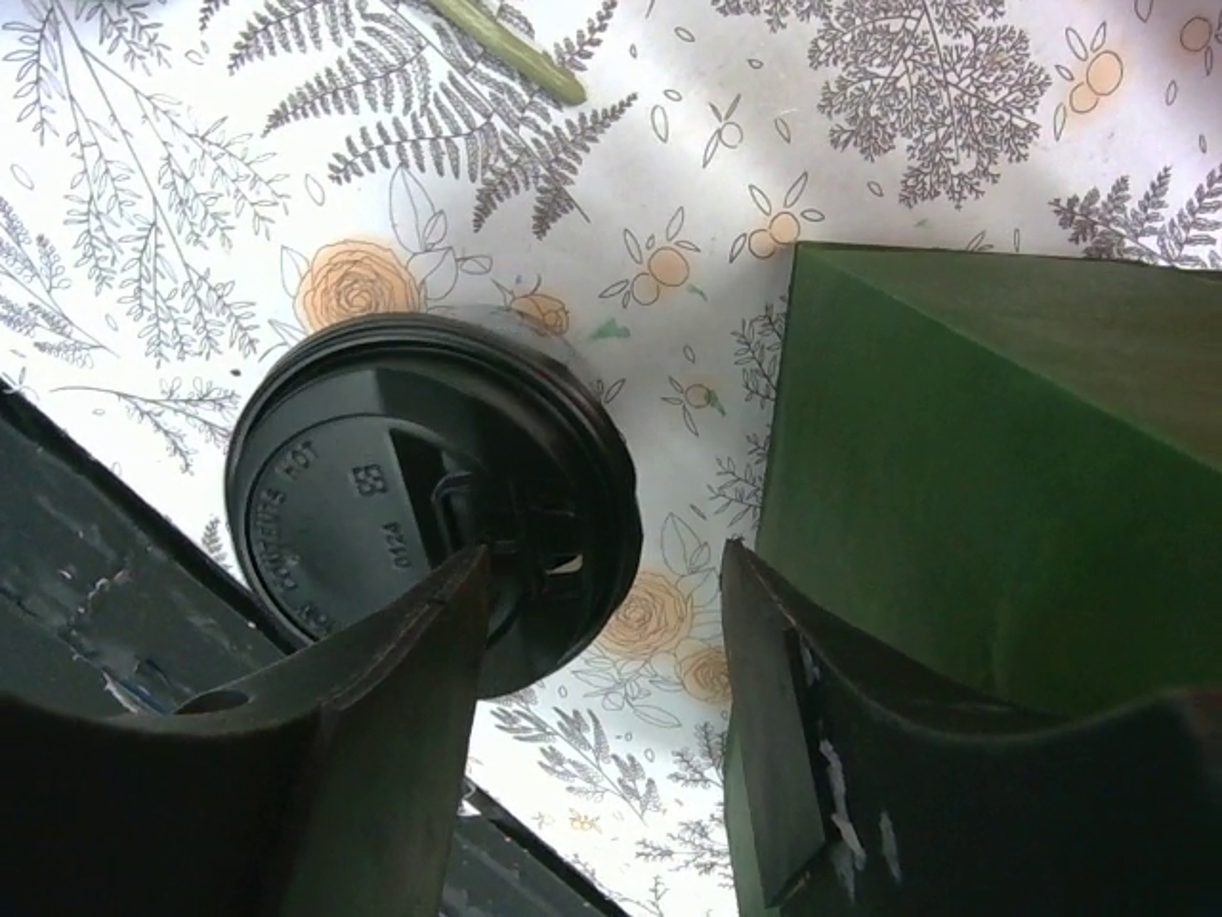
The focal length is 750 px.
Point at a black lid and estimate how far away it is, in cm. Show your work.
Position in the image: (405, 440)
Opposite edges: (232, 437), (638, 559)
Size in the image = sqrt((638 - 232)^2 + (559 - 437)^2) = 424 px
Actual size ≈ 8.8 cm
Depth = focal length * actual size / size in the image = 750 * 8.8 / 424 = 15.6 cm
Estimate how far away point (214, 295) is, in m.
0.24
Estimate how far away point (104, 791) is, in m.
0.04
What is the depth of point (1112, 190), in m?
0.22
